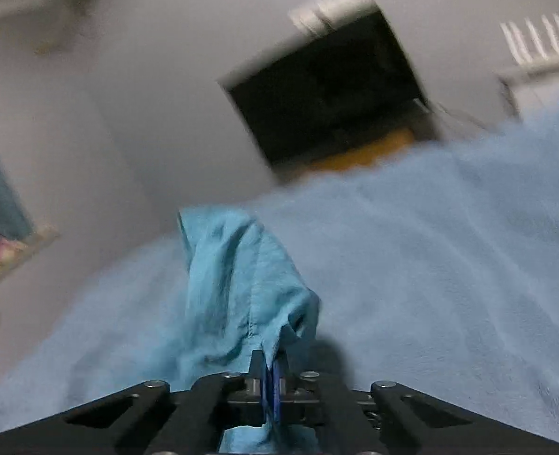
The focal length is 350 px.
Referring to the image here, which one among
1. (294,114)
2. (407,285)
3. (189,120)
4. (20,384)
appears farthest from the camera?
(189,120)

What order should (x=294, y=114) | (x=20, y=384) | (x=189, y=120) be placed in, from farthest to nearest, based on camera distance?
1. (x=189, y=120)
2. (x=294, y=114)
3. (x=20, y=384)

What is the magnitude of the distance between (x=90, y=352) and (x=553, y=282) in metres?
0.596

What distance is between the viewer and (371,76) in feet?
4.211

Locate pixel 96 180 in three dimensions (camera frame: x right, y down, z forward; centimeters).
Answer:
(-122.0, -35.3, 212.1)

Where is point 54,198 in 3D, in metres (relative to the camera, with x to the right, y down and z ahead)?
(-1.385, -0.224, 1.853)

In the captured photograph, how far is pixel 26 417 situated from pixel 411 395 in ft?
1.841

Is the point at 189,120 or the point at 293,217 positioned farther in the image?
the point at 189,120

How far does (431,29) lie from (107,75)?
1980 millimetres

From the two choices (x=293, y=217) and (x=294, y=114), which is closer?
(x=293, y=217)

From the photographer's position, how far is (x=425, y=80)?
1287 millimetres

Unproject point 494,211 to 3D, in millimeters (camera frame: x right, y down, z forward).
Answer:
(214, -23, 304)

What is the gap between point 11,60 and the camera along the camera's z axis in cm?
172.6

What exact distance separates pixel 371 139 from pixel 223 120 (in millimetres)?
824

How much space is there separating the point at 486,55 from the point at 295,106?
859mm

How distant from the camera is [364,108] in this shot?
4.455 ft

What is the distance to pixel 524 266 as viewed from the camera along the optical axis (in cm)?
22.4

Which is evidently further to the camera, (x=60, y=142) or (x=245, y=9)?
(x=60, y=142)

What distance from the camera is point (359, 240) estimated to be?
41.4 centimetres

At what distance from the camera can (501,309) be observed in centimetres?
20.6

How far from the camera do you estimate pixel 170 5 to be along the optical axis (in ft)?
5.363

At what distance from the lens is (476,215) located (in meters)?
0.318

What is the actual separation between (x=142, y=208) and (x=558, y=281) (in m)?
2.462
